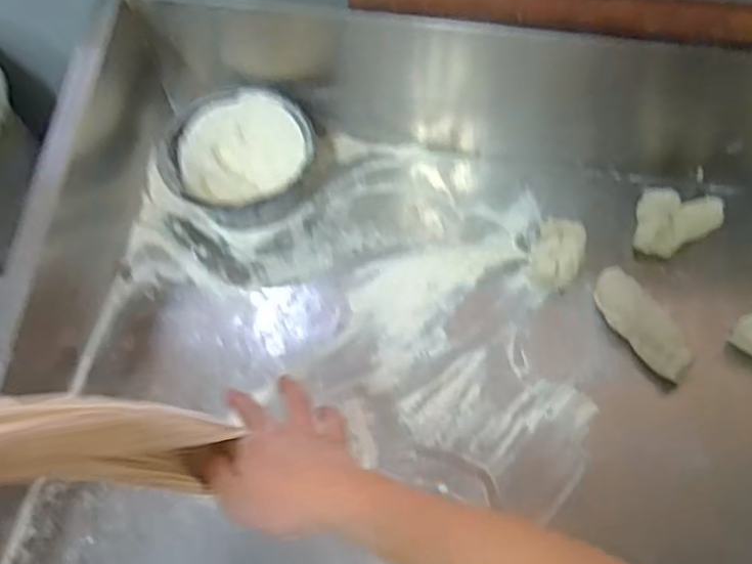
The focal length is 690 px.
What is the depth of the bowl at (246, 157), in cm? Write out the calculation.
Edge pixels: (156, 155), (317, 155)
Real span ~ 17.9 cm
Span in the image = 317 - 156 = 161 px
Depth = focal length * real span / span in the image = 690 * 17.9 / 161 = 76.7 cm
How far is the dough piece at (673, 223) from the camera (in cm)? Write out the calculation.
Edge pixels: (635, 221), (723, 221)
Real span ~ 9.9 cm
Span in the image = 723 - 635 = 88 px
Depth = focal length * real span / span in the image = 690 * 9.9 / 88 = 77.6 cm
